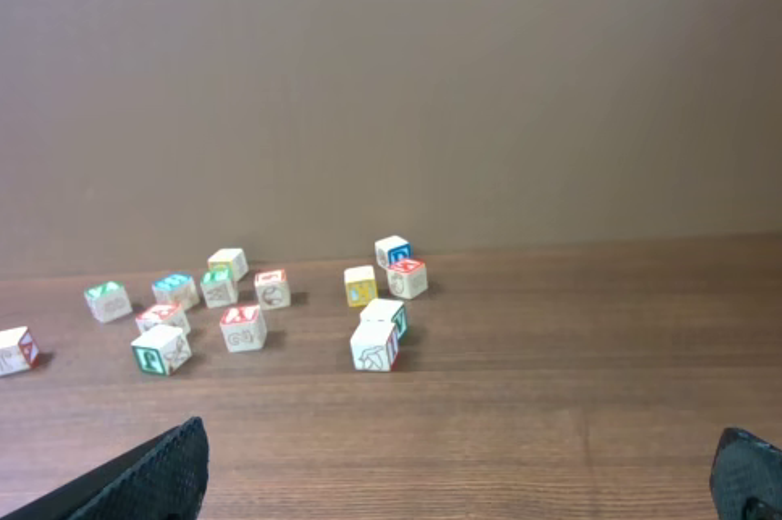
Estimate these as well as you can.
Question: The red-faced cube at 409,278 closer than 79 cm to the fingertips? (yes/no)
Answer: Yes

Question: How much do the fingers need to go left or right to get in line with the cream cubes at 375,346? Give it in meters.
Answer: Left 0.070 m

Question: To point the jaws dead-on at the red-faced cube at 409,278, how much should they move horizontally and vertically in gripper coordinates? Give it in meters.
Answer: Left 0.054 m, down 0.165 m

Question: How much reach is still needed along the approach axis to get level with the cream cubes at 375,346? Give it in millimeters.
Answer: About 280 mm

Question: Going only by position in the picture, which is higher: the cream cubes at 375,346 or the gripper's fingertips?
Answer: The cream cubes at 375,346

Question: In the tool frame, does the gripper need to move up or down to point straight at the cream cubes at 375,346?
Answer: Down

